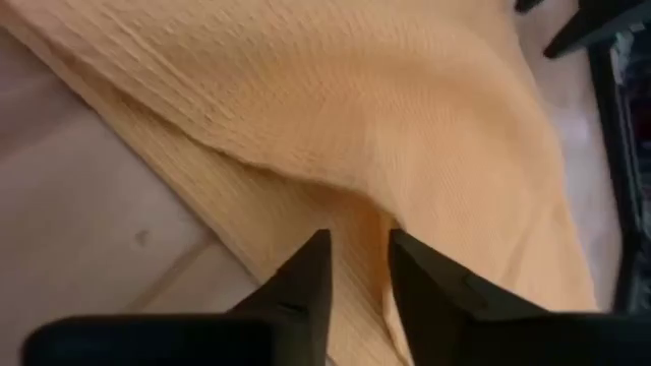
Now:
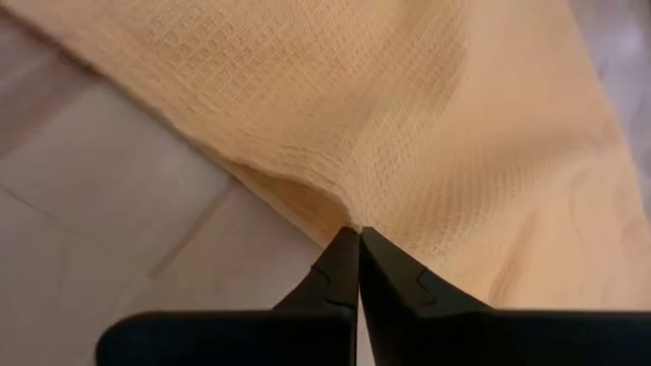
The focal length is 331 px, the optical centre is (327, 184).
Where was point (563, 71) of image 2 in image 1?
[527, 164]
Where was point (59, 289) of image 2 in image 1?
out of view
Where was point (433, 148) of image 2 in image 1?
hidden
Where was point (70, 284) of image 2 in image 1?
out of view
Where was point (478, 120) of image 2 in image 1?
[448, 209]
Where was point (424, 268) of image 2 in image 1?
on the gripper
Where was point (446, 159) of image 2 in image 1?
hidden
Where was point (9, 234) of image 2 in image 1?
out of view
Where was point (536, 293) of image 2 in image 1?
out of view
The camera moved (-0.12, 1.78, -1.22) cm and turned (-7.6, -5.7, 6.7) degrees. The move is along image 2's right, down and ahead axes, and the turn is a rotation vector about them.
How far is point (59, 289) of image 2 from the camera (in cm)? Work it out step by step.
In image 1: out of view, so can't triangulate
Depth by eye ≈ 8.6 cm
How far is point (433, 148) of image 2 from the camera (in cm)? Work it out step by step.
In image 1: hidden, so can't triangulate
Depth by eye ≈ 16.7 cm
